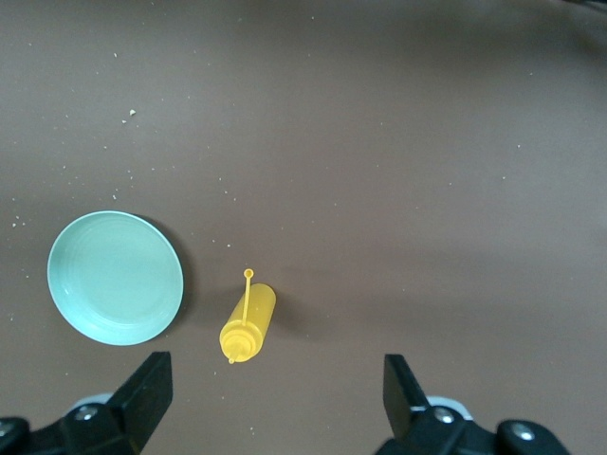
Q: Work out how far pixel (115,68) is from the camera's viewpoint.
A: Approximately 499 millimetres.
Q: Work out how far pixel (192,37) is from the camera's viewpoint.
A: Approximately 489 millimetres.
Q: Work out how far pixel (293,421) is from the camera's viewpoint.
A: Approximately 570 millimetres.
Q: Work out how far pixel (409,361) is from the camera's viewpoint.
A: Approximately 546 millimetres.
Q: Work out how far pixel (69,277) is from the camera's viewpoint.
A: Approximately 535 millimetres.
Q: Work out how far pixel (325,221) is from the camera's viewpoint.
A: Approximately 520 millimetres.
